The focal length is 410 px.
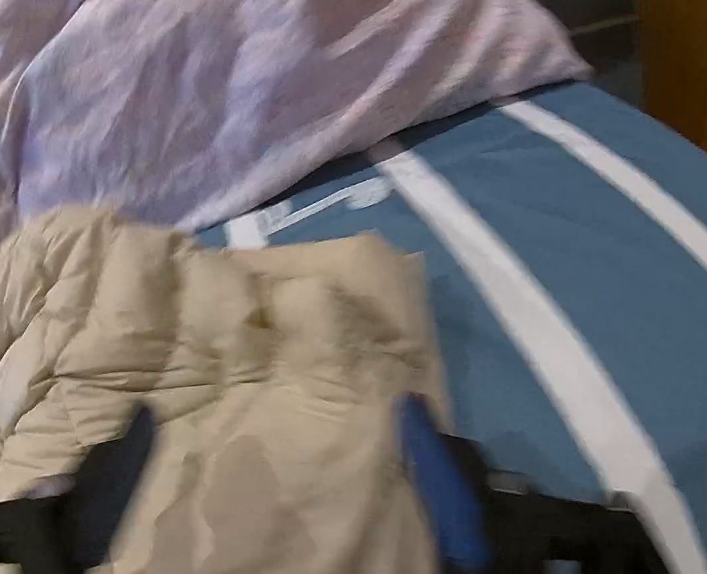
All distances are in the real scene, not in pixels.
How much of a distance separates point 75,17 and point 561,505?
1.340ft

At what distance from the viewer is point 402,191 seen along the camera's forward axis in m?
0.29

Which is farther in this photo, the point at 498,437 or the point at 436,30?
the point at 436,30

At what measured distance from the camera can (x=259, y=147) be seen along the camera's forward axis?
12.15 inches

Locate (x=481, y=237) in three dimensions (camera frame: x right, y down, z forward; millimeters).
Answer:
(77, -29, 238)

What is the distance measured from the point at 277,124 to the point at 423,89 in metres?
0.12

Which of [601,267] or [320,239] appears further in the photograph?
[320,239]

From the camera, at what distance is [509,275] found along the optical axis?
0.701 ft

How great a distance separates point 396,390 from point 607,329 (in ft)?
0.38

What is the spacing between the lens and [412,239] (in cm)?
25.2

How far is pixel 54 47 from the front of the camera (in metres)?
0.23

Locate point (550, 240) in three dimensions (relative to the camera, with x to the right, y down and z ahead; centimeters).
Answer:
(11.6, -2.7, 22.1)

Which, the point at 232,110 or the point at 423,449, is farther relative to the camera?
the point at 232,110

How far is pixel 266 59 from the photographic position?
0.26 metres

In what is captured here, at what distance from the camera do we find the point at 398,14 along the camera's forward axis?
276 millimetres

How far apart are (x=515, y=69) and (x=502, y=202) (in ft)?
0.54

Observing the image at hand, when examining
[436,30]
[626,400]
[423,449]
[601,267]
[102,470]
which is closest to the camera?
[102,470]

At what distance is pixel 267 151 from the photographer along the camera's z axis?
0.31m

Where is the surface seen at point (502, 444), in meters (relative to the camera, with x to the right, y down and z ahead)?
(0.065, 0.065, 0.157)

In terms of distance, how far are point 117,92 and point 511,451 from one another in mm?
346

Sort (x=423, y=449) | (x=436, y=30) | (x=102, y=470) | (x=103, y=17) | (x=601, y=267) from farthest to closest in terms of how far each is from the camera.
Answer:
(x=436, y=30) > (x=103, y=17) > (x=601, y=267) > (x=423, y=449) > (x=102, y=470)

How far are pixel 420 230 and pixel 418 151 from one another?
9.6 cm

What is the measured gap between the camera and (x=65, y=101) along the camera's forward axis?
9.92 inches
